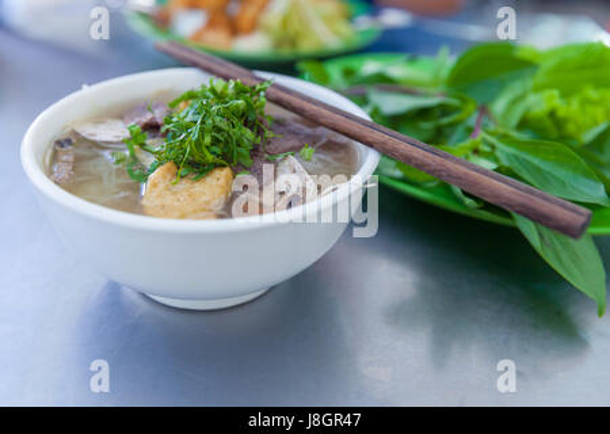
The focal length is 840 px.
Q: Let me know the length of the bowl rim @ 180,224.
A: 150 millimetres
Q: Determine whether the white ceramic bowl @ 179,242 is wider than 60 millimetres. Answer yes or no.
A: yes
